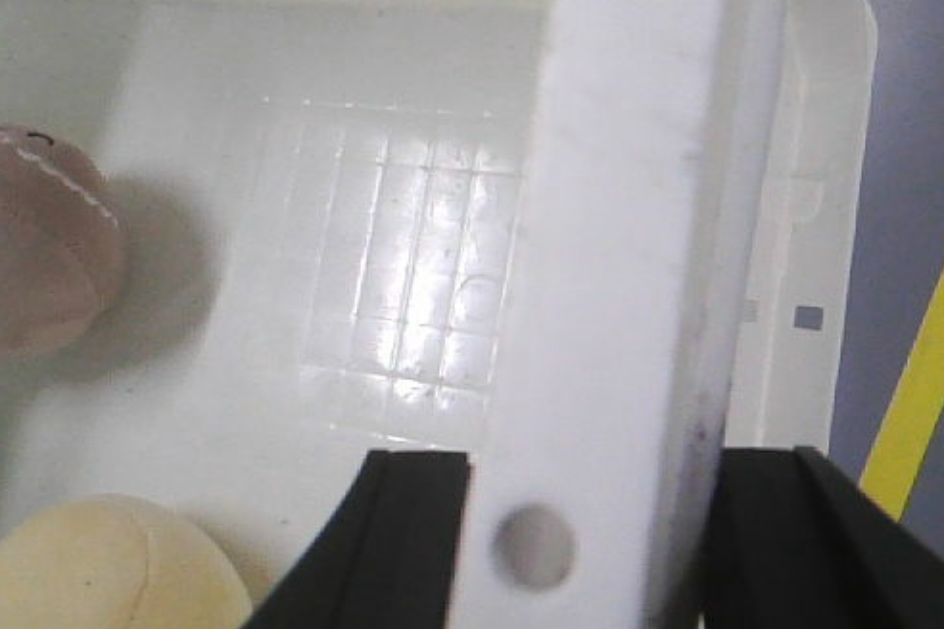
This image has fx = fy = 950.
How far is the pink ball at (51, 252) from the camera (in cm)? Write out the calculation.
Real size ~ 7.6 cm
Endpoints: (51, 137), (51, 349)
Size in the image = 349 - 137 = 212 px
Depth = focal length * real size / size in the image = 950 * 7.6 / 212 = 34.1 cm
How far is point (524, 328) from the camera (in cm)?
7.7
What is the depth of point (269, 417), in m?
0.330
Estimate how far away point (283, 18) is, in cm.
35.5
